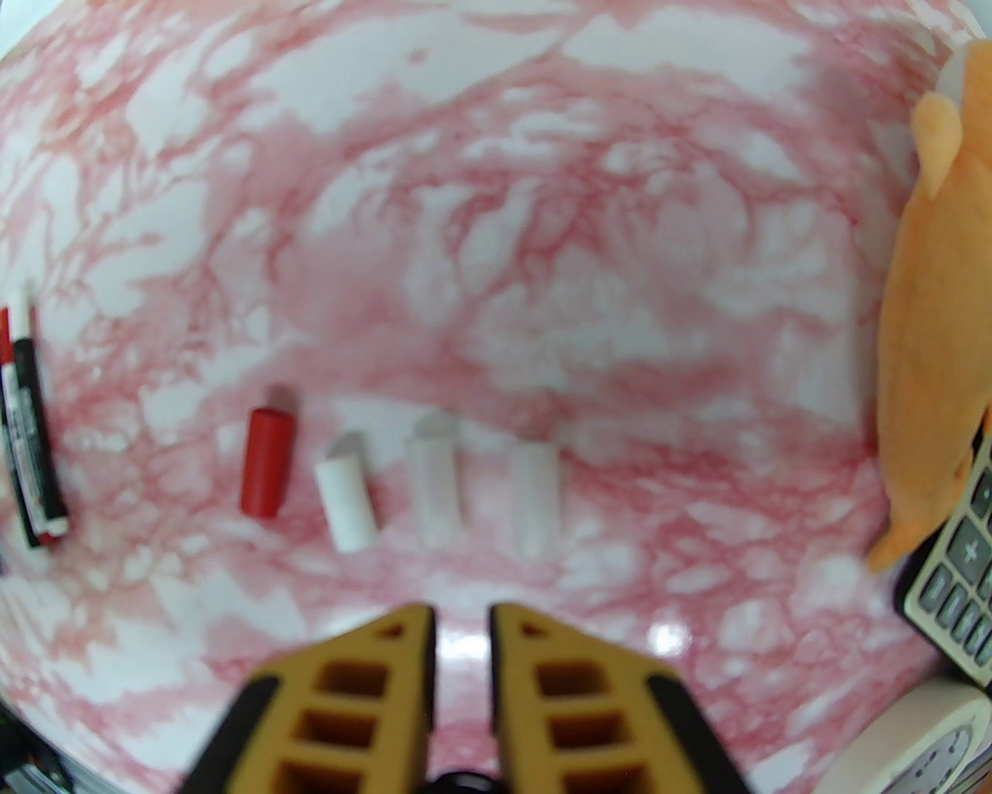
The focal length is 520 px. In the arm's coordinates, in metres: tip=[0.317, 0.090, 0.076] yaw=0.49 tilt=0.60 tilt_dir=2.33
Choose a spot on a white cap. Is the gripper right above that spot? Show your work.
White cap: at (342, 489)
Where the gripper would land: (514, 544)
Offset right in the image ~ -0.055 m
Offset up in the image ~ 0.019 m
Image right, in the arm's axes = (cos(yaw), sin(yaw)) = (cos(0.49), sin(0.49)) = (0.882, 0.471)
Image up, in the arm's axes = (-sin(yaw), cos(yaw)) = (-0.471, 0.882)
Move = offset right * image right + offset up * image up = -0.055 * (0.882, 0.471) + 0.019 * (-0.471, 0.882) = (-0.057, -0.009) m
Goal = tip + move = (0.317, 0.090) + (-0.057, -0.009) = (0.260, 0.081) m
Distance to move = sqrt((-0.057)**2 + (-0.009)**2) = 0.058 m
Lined up (within 0.02 m)? 0.058 >= 0.02, so no
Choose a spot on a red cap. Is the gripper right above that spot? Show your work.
Red cap: at (270, 428)
Where the gripper would land: (514, 544)
Offset right in the image ~ -0.081 m
Offset up in the image ~ 0.039 m
Image right, in the arm's axes = (cos(yaw), sin(yaw)) = (cos(0.49), sin(0.49)) = (0.882, 0.471)
Image up, in the arm's axes = (-sin(yaw), cos(yaw)) = (-0.471, 0.882)
Move = offset right * image right + offset up * image up = -0.081 * (0.882, 0.471) + 0.039 * (-0.471, 0.882) = (-0.090, -0.004) m
Goal = tip + move = (0.317, 0.090) + (-0.090, -0.004) = (0.227, 0.086) m
Distance to move = sqrt((-0.090)**2 + (-0.004)**2) = 0.090 m
Lined up (within 0.02 m)? 0.090 >= 0.02, so no
